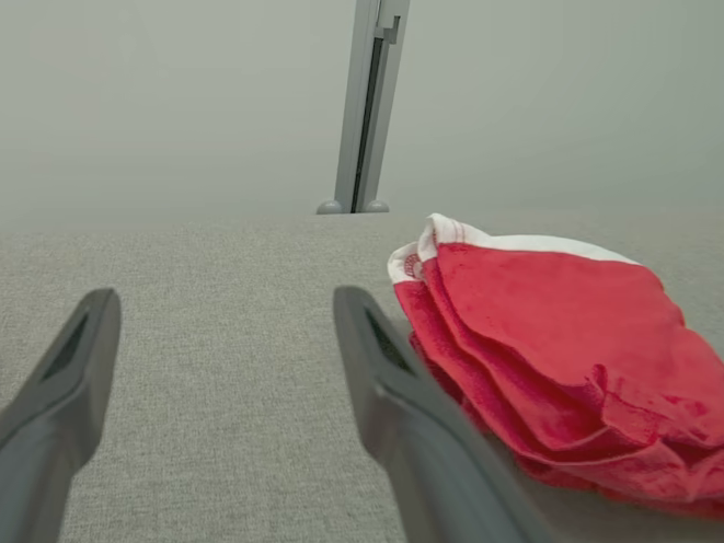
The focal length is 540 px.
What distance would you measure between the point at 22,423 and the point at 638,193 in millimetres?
1066

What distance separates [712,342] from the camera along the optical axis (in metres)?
0.373

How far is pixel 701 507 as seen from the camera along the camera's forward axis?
24.8cm

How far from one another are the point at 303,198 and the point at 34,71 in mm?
418

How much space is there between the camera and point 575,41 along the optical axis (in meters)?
0.822

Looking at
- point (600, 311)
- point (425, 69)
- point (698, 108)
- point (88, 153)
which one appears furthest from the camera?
point (698, 108)

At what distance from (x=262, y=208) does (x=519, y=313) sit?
0.600 m

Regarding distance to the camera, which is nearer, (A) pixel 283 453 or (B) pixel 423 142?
(A) pixel 283 453

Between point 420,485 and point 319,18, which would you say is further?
point 319,18

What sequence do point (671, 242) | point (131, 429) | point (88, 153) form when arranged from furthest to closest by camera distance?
point (88, 153) → point (671, 242) → point (131, 429)

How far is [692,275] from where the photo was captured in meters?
0.456

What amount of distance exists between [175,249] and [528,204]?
0.687m

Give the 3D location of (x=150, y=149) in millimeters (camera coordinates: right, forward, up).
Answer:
(-295, 717, 174)

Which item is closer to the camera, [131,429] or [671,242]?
[131,429]

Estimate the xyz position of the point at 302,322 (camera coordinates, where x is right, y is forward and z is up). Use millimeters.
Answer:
(-36, 330, -31)

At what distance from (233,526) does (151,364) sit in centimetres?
10.6

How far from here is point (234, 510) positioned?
217 mm

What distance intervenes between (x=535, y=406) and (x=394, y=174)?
66.3 centimetres

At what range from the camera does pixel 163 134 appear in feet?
2.336

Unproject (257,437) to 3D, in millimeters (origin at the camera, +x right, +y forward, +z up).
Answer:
(-48, 250, -78)

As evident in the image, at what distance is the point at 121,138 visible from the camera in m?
0.696

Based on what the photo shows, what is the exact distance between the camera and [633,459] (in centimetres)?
20.1

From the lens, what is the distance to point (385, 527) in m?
0.225
